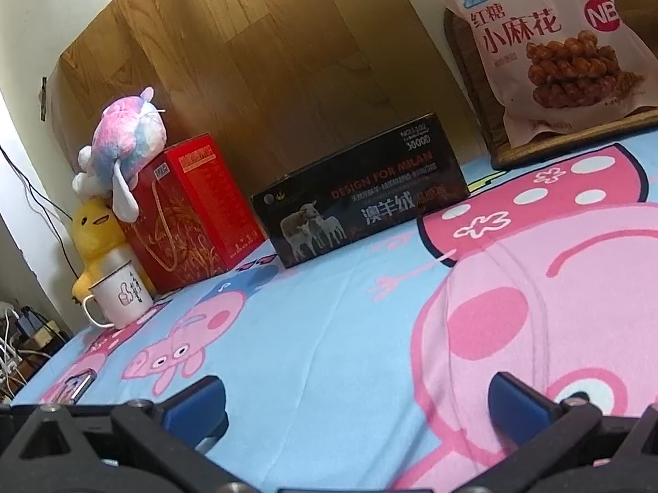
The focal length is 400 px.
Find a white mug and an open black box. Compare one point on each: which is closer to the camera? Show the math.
White mug: at (121, 295), depth ≈ 55.4 cm
Open black box: at (358, 202), depth ≈ 37.4 cm
Depths: 37.4 < 55.4
Answer: open black box
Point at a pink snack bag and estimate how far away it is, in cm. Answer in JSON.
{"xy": [564, 39], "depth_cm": 32.6}
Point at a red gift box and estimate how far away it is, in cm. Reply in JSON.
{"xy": [192, 206], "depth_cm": 52.1}
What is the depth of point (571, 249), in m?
0.201
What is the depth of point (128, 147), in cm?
50.3
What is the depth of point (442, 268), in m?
0.256
